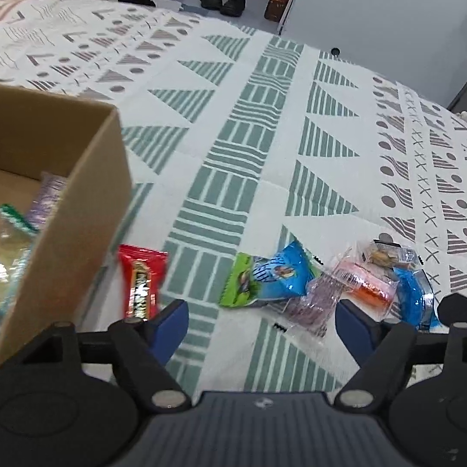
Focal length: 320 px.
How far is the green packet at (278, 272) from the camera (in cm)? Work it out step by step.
Physical size ≈ 6.3 cm
Edges: (225, 284), (314, 264)
Size in pixels = √((314 − 225)² + (284 − 264)²) = 91 px
Distance from the camera = focal length × physical size ÷ size in pixels = 320 × 6.3 ÷ 91 = 22.2 cm
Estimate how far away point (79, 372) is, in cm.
6.2
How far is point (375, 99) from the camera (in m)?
0.428
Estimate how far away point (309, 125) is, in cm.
35.0
